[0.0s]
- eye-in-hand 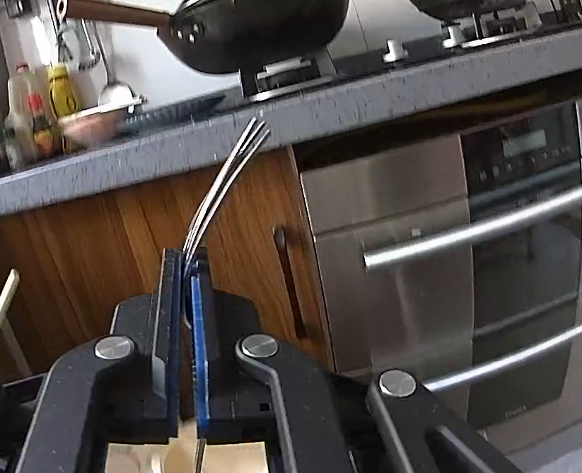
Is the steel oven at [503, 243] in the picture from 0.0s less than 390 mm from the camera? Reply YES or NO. NO.
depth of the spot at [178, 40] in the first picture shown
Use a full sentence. Seen from the camera, the spot at [178, 40] in the first picture shown lies at a depth of 618 mm.
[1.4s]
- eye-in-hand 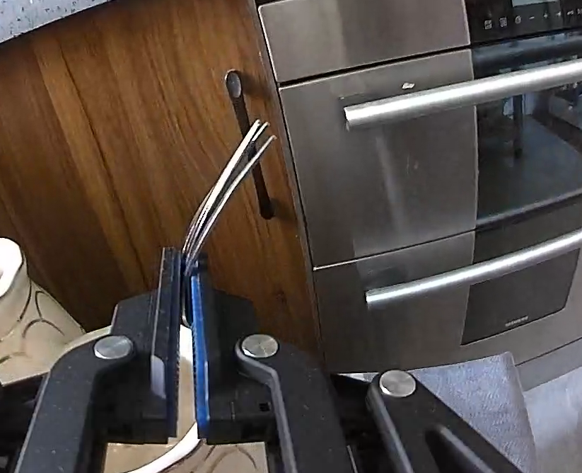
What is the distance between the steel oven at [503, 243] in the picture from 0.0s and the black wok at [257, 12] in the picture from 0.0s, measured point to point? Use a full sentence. The black wok at [257, 12] in the picture from 0.0s lies at a distance from the steel oven at [503, 243] in the picture from 0.0s of about 472 mm.
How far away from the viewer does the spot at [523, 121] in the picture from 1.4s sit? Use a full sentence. The estimated depth of the spot at [523, 121] in the picture from 1.4s from the camera is 423 mm.
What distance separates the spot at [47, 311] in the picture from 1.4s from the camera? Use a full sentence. The z-distance from the camera to the spot at [47, 311] in the picture from 1.4s is 171 mm.
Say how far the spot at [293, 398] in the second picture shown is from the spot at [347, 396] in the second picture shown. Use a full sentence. From the spot at [293, 398] in the second picture shown to the spot at [347, 396] in the second picture shown it is 14 mm.
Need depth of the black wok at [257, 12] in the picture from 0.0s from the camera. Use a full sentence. From the lens, the black wok at [257, 12] in the picture from 0.0s is about 572 mm away.
